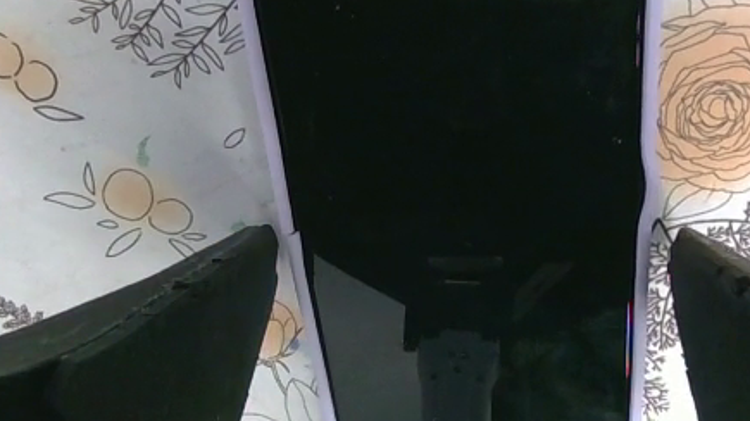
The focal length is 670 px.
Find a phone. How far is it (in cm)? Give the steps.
Location: (457, 199)
Edges: (288, 219), (644, 200)
Apparent size = √((644 - 288)² + (219 - 200)²) = 357 px
Physical size ≈ 7.4 cm
Depth = focal length × physical size / apparent size = 670 × 7.4 / 357 = 13.9 cm
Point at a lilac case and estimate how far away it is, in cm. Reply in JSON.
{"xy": [656, 80], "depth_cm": 13.0}
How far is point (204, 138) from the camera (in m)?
0.14
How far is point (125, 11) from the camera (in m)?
0.13
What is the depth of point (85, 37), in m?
0.13
